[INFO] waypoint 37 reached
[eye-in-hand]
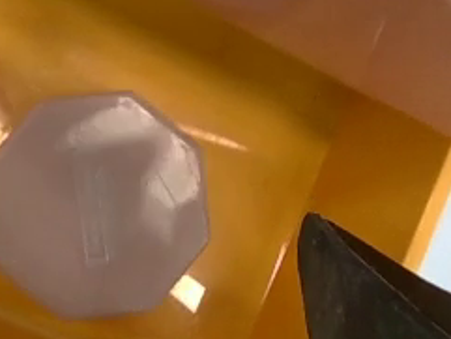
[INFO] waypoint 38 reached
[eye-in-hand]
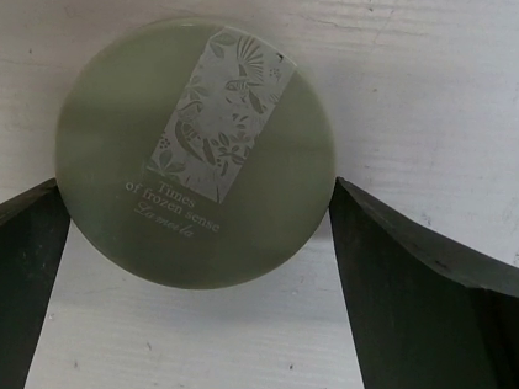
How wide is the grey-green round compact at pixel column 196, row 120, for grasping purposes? roughly 7.2 cm
